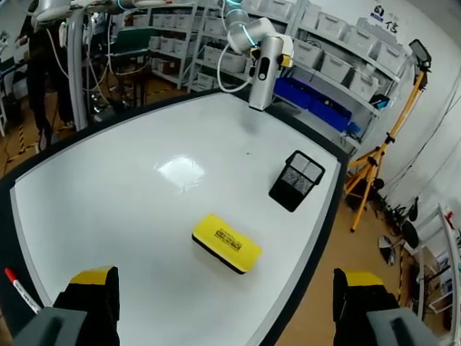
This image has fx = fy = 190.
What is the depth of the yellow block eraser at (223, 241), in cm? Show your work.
True size: about 10.8 cm
Edge pixels: (198, 224), (254, 263)
Apparent size = sqrt((254 - 198)^2 + (263 - 224)^2) = 68 px
Depth = focal length * true size / apparent size = 190 * 10.8 / 68 = 30.2 cm
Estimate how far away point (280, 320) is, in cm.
24.3
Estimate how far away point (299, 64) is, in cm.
145.9
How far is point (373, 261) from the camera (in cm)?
131.8
